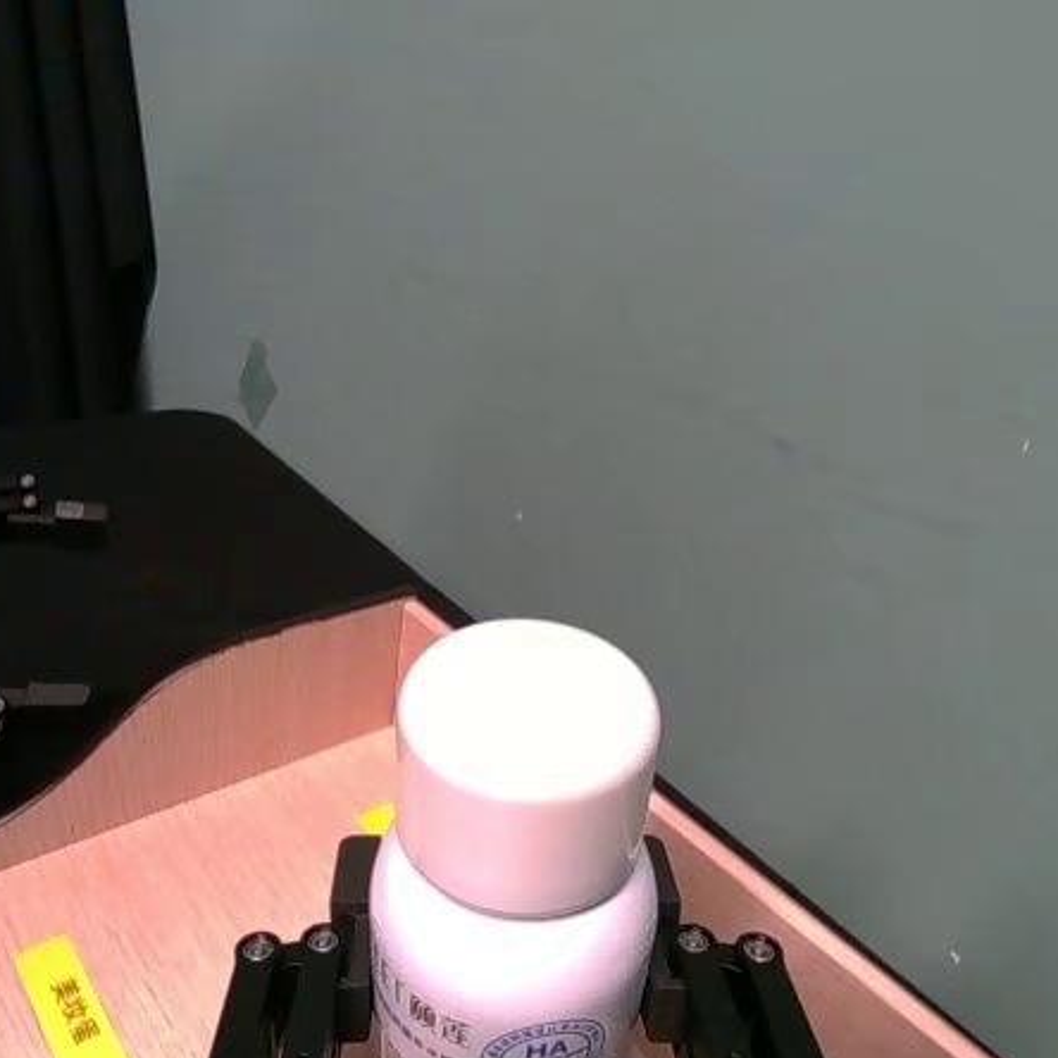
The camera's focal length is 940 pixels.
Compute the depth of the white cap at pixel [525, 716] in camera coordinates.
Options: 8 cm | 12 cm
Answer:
12 cm
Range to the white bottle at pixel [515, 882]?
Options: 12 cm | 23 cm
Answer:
12 cm
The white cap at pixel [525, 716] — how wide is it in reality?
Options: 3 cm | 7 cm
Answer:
3 cm
